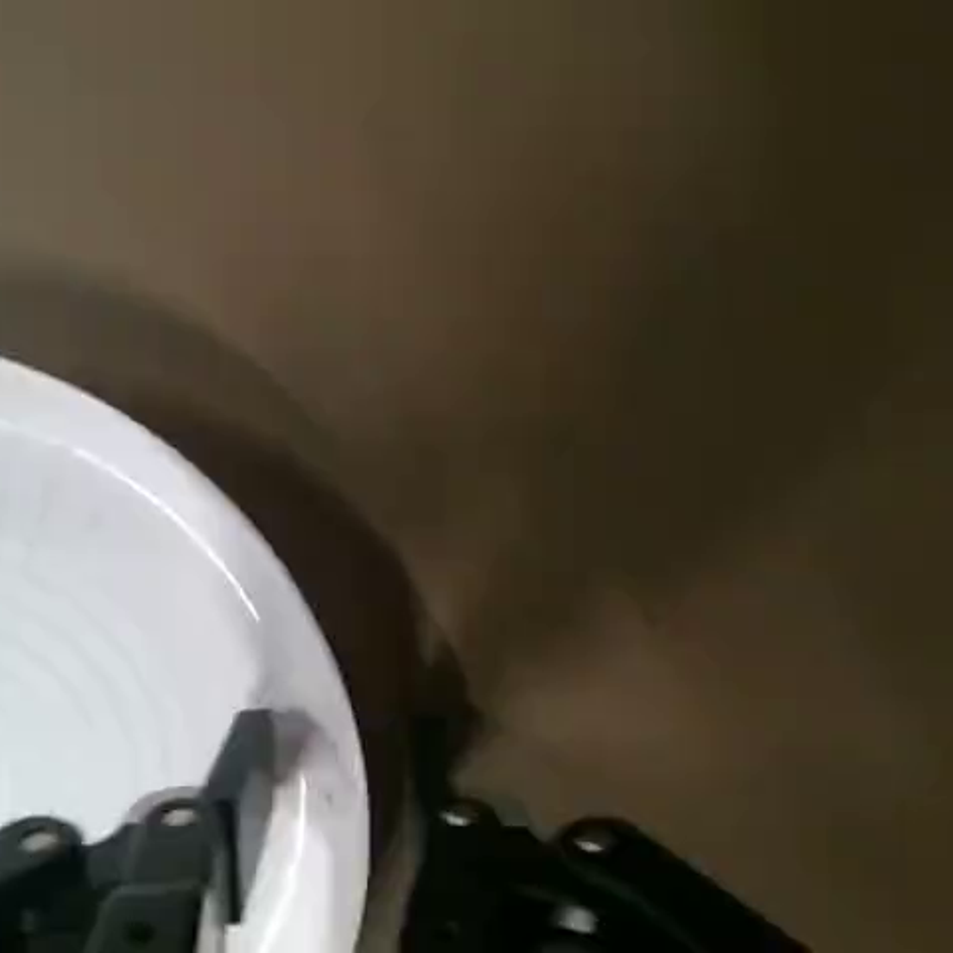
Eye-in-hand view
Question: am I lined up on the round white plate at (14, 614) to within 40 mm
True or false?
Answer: False.

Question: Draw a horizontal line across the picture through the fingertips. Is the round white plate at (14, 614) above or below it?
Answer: Above.

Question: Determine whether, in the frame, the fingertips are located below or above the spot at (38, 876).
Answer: Above.

